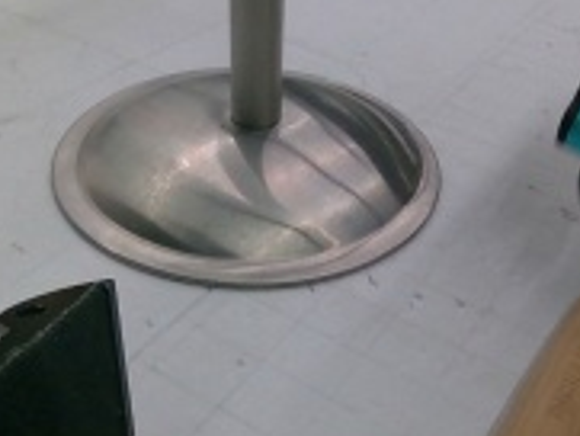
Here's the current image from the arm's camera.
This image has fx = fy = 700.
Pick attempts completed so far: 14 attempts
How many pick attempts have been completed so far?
14 pick attempts have been completed so far.
Which sits further from the lens, pixel [347, 8] or pixel [491, 399]?
pixel [347, 8]
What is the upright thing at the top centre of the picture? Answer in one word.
Pole
Guess how far the point at [559, 411] is from the lens. (in m) Leave out the unit.
0.166
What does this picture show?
A round, shiny metal base with an upright metal pole stands on a pale, scuffed surface, with parts of a dark object, a tan object and a teal and black object at the edges.
